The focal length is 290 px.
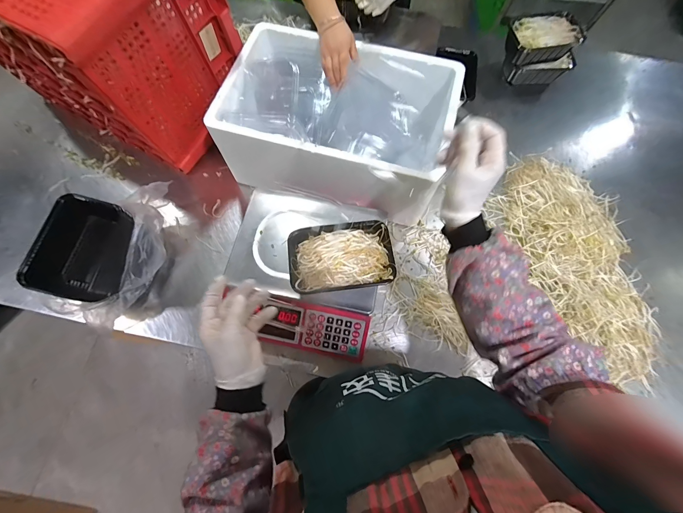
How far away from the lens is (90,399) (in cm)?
131.8

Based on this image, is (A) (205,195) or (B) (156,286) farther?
(A) (205,195)

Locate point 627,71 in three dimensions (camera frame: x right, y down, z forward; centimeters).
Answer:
(88.2, -56.7, 90.4)

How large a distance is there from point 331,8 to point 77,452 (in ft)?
6.038

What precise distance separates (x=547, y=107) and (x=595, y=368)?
0.865 meters

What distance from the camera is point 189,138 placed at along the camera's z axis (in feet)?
2.370

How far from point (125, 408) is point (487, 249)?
5.392 ft

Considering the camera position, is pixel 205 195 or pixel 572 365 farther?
pixel 205 195

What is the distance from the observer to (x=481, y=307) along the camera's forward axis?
15.44 inches

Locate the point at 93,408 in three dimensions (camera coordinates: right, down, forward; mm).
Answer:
(-1105, 678, 1304)

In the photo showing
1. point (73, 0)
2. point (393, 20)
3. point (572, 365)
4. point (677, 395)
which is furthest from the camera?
point (393, 20)

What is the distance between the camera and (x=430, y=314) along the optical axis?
633 mm

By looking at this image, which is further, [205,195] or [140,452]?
[140,452]

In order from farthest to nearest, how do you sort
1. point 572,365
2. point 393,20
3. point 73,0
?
point 393,20, point 73,0, point 572,365

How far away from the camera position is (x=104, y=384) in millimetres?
1337

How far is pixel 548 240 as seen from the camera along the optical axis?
686 mm

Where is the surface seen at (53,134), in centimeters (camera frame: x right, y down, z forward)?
(-80.0, -33.8, 81.4)

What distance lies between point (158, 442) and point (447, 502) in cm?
153.2

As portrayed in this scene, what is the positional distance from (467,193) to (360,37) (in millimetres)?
675

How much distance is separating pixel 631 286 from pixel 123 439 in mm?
1867

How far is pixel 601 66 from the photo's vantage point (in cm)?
88.4

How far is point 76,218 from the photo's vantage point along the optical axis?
1.858ft

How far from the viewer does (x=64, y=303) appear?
54.4 centimetres
